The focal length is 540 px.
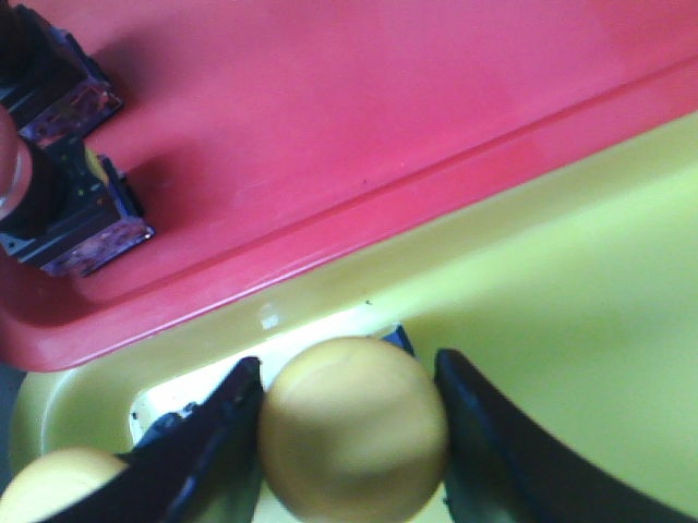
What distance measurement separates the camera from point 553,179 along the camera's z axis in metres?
0.17

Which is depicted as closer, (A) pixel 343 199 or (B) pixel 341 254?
(B) pixel 341 254

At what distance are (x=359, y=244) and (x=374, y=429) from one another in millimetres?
79

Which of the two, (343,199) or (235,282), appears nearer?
(235,282)

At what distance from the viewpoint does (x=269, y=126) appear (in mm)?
209

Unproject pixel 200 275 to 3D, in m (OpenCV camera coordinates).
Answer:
(-0.046, 0.008, 0.171)

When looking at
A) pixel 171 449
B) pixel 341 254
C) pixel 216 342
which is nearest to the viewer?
pixel 171 449

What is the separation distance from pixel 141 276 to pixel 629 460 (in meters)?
0.18

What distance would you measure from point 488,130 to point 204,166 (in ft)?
0.35

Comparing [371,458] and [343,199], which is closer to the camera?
[371,458]

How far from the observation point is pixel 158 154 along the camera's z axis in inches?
8.38

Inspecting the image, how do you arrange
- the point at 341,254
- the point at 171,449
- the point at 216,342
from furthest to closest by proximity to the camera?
the point at 216,342 → the point at 341,254 → the point at 171,449

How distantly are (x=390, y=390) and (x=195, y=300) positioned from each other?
9.2 cm

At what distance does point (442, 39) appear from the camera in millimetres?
205

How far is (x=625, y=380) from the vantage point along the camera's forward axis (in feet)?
0.58

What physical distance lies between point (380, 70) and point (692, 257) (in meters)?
0.13

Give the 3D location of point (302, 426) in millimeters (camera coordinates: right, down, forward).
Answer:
(-8, 31, 95)

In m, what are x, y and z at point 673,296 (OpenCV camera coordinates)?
(0.109, 0.016, 0.180)

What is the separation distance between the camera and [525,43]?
7.90 inches

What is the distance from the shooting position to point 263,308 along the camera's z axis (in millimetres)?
179

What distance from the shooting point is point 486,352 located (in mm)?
185

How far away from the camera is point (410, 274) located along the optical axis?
0.621ft
